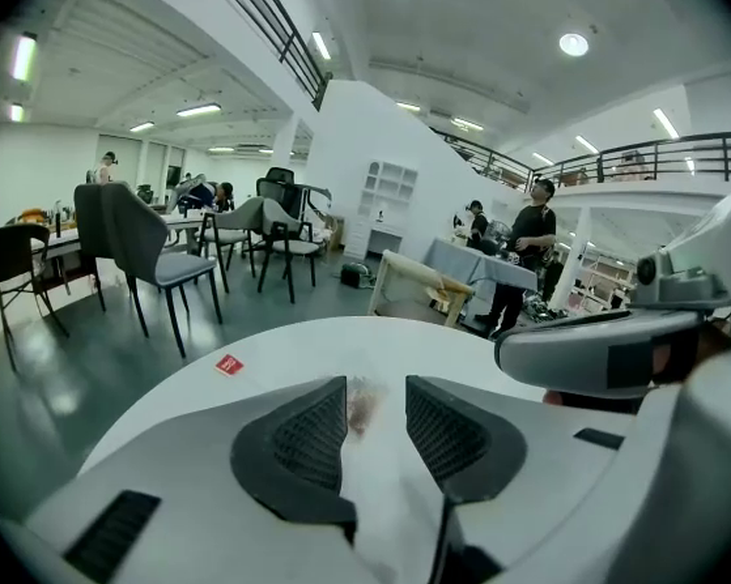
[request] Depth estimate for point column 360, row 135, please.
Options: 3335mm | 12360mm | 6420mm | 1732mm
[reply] 3335mm
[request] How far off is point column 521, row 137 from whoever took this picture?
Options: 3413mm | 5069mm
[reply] 5069mm
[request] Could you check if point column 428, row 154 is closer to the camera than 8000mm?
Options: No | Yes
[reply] Yes
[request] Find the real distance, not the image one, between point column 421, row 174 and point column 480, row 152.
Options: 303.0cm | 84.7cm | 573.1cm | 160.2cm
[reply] 303.0cm
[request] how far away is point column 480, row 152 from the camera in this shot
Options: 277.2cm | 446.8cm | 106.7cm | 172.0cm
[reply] 446.8cm
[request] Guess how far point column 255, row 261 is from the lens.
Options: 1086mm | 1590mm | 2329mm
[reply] 2329mm
